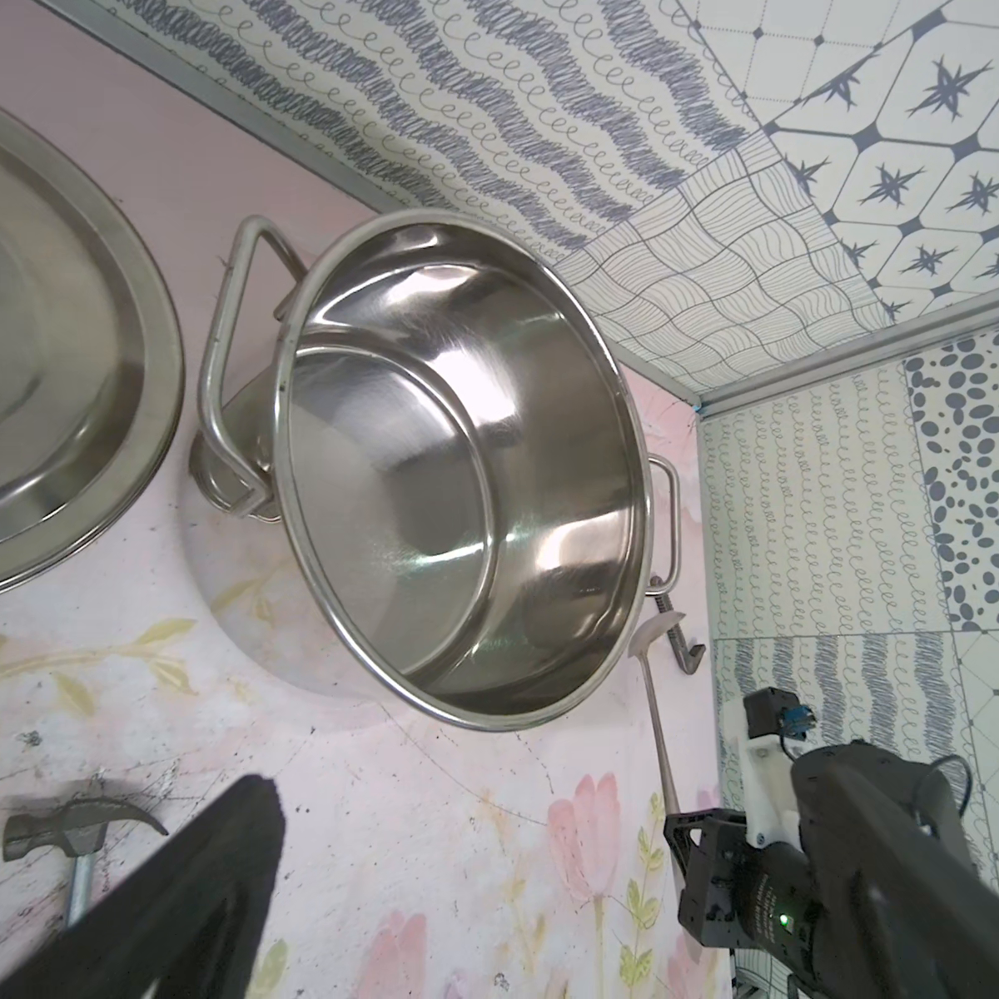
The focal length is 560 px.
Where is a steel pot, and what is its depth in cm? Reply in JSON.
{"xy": [432, 439], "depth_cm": 47.6}
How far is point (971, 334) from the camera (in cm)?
67.0
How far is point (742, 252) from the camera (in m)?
0.59
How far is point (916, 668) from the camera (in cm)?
64.3
